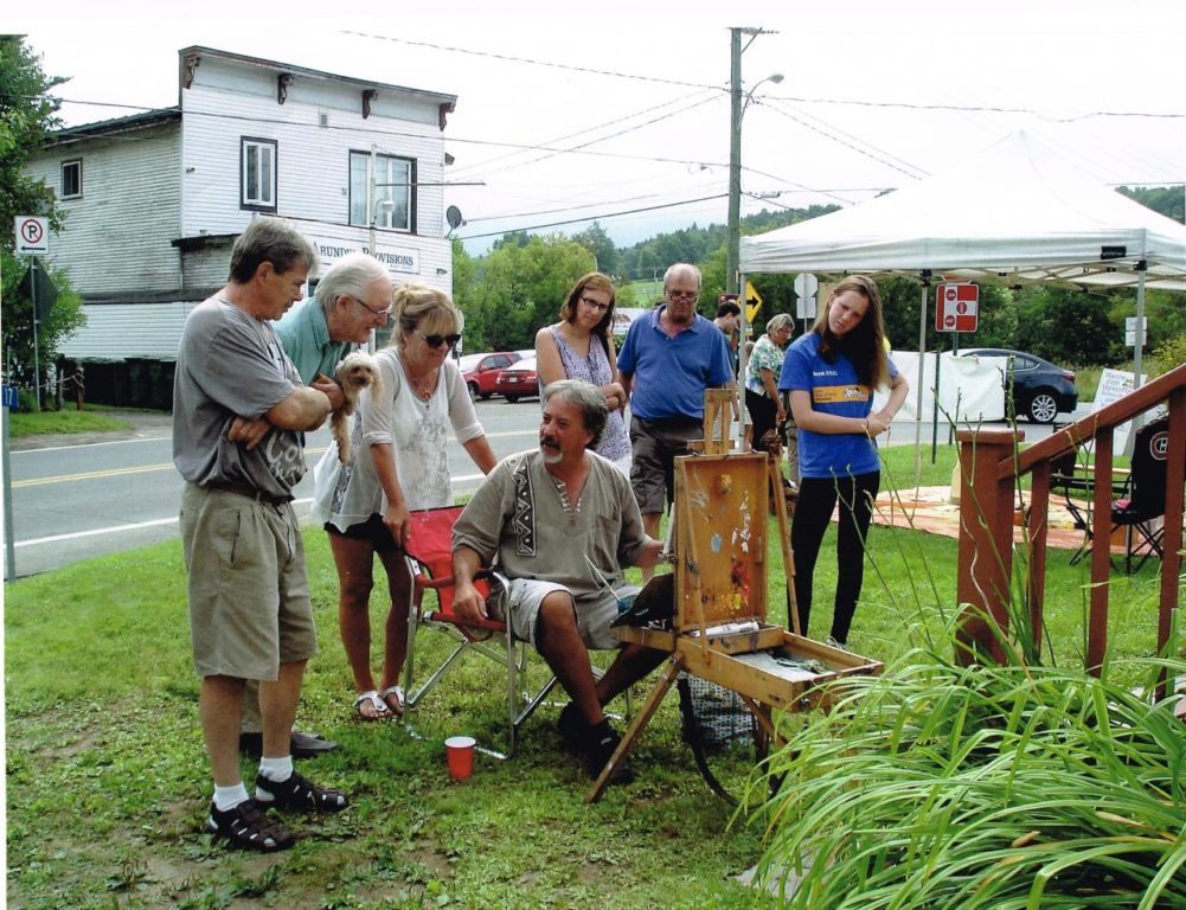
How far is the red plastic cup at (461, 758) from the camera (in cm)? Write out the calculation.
Opposite edges: (460, 735), (460, 781)
Physical span ~ 15.5 cm
Span in pixels = 781 - 735 = 46 px
Focal length ~ 1100 px
Distance from the camera = focal length * physical span / span in pixels = 1100 * 15.5 / 46 = 370.7 cm
